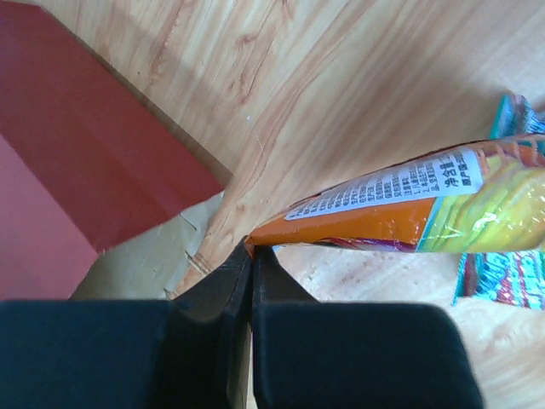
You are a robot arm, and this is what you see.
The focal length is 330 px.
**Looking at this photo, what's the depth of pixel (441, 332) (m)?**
0.031 m

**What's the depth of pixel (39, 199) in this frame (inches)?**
7.9 in

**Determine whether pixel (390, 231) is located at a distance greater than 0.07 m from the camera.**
Yes

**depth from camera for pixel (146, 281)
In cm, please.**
40.4 cm

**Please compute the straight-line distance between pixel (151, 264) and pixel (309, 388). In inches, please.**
15.5 in

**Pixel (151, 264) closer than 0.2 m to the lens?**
No

